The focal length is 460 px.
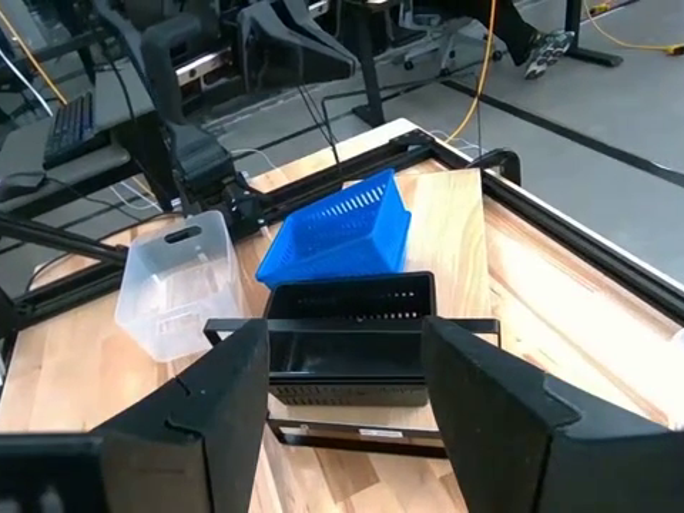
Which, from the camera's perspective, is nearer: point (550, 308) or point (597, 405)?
point (597, 405)

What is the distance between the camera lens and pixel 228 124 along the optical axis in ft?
11.555

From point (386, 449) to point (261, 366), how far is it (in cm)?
36.7

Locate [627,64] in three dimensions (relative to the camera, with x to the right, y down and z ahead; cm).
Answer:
(172.5, -116.3, 291.3)

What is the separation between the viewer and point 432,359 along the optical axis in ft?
0.325

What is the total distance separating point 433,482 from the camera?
0.392 m

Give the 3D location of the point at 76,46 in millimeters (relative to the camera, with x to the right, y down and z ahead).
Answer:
(-2016, -1597, 3344)

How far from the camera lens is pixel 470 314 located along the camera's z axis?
47.0cm

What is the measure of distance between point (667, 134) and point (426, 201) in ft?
7.247

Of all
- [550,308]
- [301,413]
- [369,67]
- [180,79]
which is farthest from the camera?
[369,67]

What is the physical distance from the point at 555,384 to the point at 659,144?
2616 millimetres

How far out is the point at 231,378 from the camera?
71 mm

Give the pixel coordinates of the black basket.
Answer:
(349,342)

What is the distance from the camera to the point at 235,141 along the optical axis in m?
3.261

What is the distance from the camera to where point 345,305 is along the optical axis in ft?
1.508

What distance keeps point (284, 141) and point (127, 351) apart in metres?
2.676

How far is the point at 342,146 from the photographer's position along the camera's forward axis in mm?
910

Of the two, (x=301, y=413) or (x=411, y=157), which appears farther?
(x=411, y=157)
